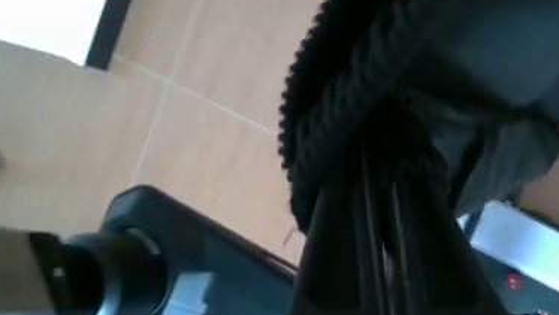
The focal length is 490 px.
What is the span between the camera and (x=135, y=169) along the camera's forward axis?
5.798ft

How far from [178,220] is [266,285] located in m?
0.109

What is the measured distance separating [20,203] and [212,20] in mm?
1126

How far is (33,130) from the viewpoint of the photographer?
6.692 ft

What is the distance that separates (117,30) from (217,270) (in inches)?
60.71

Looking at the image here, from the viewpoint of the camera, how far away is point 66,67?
195.1 cm

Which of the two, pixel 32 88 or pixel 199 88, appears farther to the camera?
pixel 32 88

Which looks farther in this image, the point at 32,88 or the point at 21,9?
the point at 32,88

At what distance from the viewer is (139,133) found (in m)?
1.759

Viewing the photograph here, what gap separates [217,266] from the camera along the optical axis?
467 mm

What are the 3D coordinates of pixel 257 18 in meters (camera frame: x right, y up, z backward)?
(-0.059, 0.423, -1.530)

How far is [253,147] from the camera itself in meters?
1.523

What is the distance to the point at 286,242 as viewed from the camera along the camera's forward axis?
145.1cm

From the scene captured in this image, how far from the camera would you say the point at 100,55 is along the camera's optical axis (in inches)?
71.24

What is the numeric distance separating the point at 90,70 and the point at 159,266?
1.586 metres

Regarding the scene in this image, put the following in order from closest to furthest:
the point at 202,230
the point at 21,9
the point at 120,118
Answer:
1. the point at 202,230
2. the point at 21,9
3. the point at 120,118

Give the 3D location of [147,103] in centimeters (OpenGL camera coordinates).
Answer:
(-44.2, 18.1, -174.6)

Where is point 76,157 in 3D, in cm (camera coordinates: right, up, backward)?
(-73.9, -0.3, -191.2)

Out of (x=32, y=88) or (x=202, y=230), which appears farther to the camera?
(x=32, y=88)

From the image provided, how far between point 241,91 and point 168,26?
37.9 centimetres

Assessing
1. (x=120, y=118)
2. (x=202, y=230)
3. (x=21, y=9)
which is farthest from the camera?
(x=120, y=118)

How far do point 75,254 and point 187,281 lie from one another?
4.06 inches

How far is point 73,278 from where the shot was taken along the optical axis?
0.401m
